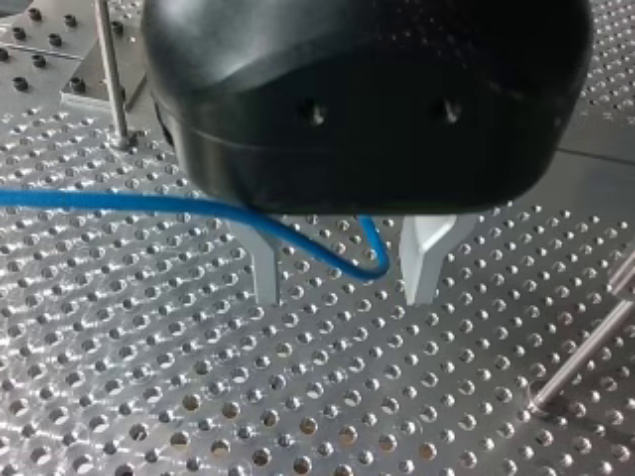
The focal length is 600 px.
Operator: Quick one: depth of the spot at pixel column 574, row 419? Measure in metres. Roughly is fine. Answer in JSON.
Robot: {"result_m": 0.32}
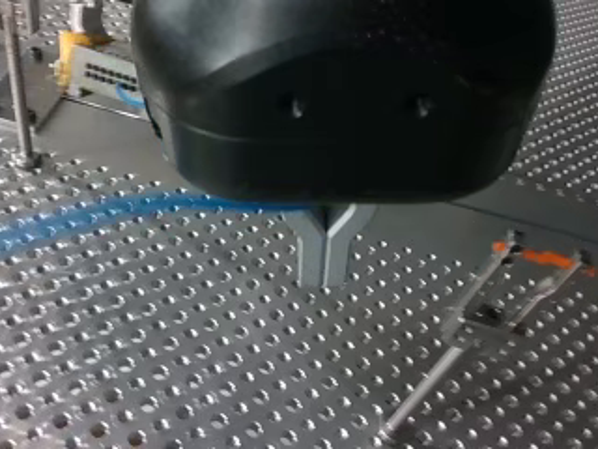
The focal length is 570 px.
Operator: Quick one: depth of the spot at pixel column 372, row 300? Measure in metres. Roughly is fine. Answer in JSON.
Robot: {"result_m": 0.40}
